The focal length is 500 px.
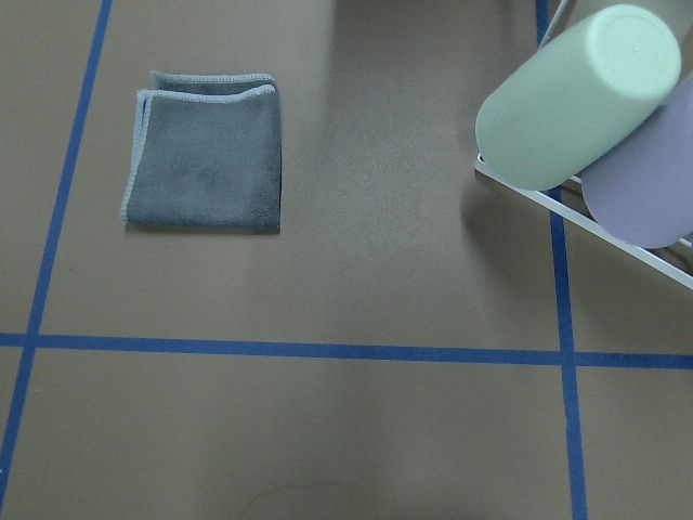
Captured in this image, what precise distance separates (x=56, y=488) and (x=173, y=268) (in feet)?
0.57

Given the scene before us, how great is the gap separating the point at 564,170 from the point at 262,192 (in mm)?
219

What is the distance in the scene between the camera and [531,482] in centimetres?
34.1

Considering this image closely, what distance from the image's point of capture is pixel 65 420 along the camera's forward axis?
0.36 metres

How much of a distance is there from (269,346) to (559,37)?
0.27 m

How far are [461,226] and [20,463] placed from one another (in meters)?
0.37

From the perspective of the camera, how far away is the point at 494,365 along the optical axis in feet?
1.19

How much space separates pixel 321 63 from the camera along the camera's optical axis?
439mm

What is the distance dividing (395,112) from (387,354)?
0.20 m

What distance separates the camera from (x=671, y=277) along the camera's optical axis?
374 mm

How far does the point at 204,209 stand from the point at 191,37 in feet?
0.57

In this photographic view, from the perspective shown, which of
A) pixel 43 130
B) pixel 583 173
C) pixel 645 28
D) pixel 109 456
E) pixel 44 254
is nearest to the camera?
pixel 645 28

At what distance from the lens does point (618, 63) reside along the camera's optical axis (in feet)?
0.81

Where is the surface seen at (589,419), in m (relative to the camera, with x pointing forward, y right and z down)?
(0.350, 0.169, 0.113)

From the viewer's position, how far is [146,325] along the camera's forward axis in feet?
1.25

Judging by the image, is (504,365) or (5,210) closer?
(504,365)

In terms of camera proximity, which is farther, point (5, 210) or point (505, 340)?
point (5, 210)

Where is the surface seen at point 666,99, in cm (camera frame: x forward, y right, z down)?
(26.7, 17.0, -8.5)

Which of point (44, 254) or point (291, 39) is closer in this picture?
point (44, 254)

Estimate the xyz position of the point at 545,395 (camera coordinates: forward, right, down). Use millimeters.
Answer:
(356, 140, 98)

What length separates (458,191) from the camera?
0.40m

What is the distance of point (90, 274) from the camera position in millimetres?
394

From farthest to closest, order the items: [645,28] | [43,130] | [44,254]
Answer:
[43,130] → [44,254] → [645,28]
